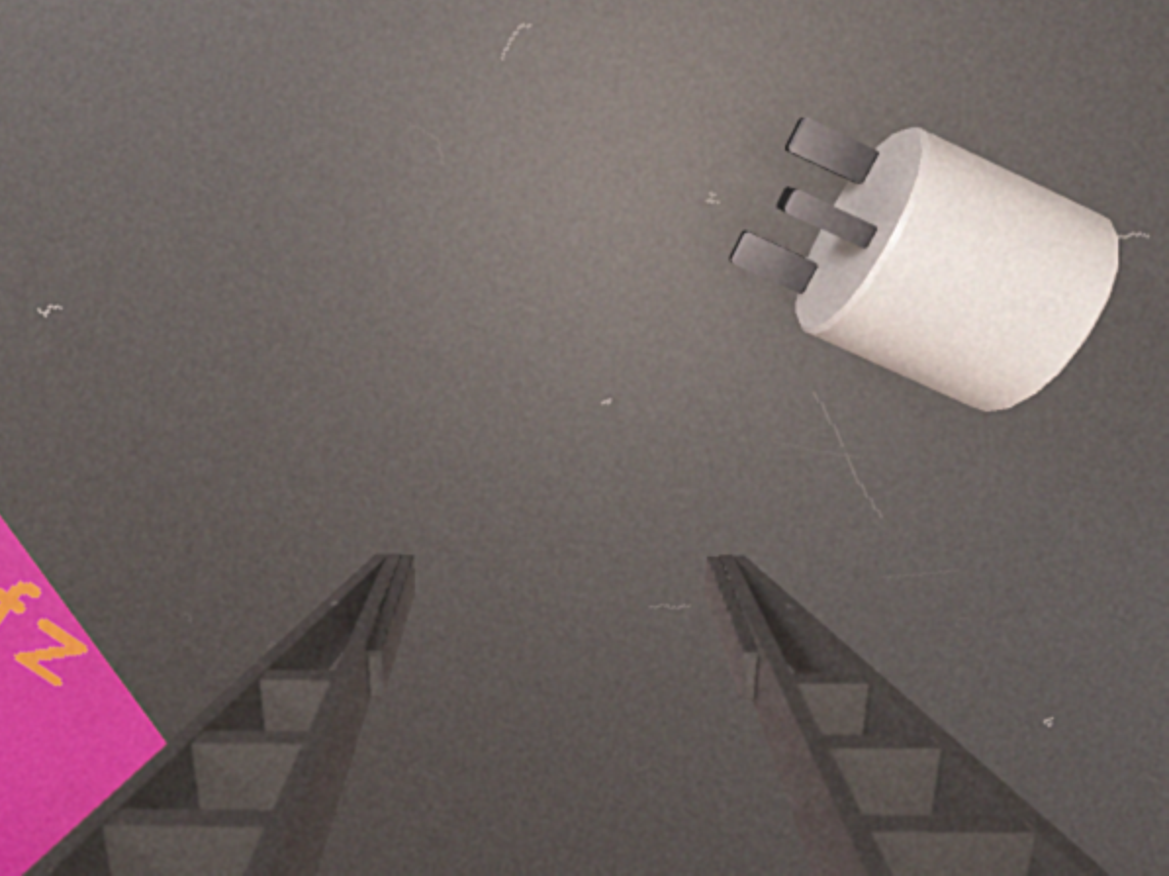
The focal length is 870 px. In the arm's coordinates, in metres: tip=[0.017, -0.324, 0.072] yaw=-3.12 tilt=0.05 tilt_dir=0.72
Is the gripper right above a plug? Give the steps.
Plug: pixel (940, 265)
Going straight down, the gripper lands at: (570, 393)
Offset right in the image: about 0.058 m
Offset up in the image: about 0.034 m
Image right, in the arm's axes = (cos(yaw), sin(yaw)) = (cos(-3.12), sin(-3.12)) = (-1.000, -0.022)
Image up, in the arm's axes = (-sin(yaw), cos(yaw)) = (0.022, -1.000)
Move = offset right * image right + offset up * image up = 0.058 * (-1.000, -0.022) + 0.034 * (0.022, -1.000) = (-0.057, -0.035) m
Goal = tip + move = (0.017, -0.324) + (-0.057, -0.035) = (-0.040, -0.359) m
Distance to move = sqrt((-0.057)^2 + (-0.035)^2) = 0.067 m
Lined up (within 0.02 m)? 0.067 >= 0.02, so no
